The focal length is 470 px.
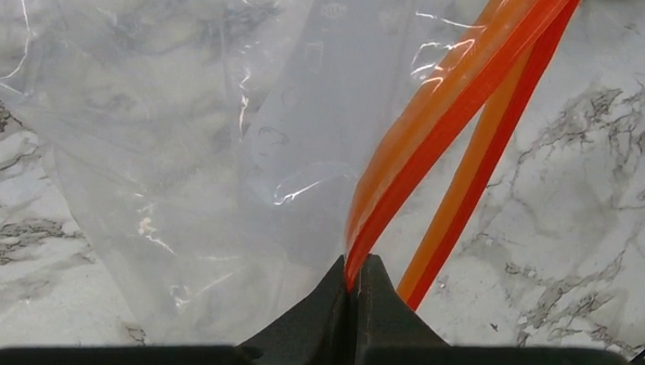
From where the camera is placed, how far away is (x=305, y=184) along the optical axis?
0.333 m

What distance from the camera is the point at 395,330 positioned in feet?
0.272

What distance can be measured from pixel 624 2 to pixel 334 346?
0.488 meters

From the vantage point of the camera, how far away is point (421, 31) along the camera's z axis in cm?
36.8

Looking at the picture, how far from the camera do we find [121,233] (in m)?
0.307

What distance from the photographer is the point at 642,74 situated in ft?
1.345

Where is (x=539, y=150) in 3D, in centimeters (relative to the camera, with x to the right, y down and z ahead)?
(18.1, -2.7, 37.5)

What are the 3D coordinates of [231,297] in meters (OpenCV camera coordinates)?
(-0.058, 0.075, 0.312)

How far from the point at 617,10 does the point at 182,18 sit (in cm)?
38.2

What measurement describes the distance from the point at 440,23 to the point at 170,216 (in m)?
0.249

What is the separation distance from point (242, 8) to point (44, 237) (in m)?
0.196

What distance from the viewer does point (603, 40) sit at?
0.407 m

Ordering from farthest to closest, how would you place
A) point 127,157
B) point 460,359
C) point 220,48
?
1. point 220,48
2. point 127,157
3. point 460,359

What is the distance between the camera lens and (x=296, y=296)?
1.048 feet

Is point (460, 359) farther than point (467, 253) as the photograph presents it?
No

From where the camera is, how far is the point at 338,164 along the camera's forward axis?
340mm

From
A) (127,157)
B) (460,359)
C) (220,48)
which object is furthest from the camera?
(220,48)

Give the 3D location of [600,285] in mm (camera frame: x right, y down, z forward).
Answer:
(233, 86, 365)

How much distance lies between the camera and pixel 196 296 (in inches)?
12.13

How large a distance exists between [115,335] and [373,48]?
0.864 feet

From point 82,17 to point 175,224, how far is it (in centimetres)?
14.5

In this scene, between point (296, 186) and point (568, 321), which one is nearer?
point (296, 186)

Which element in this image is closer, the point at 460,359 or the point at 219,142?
the point at 460,359
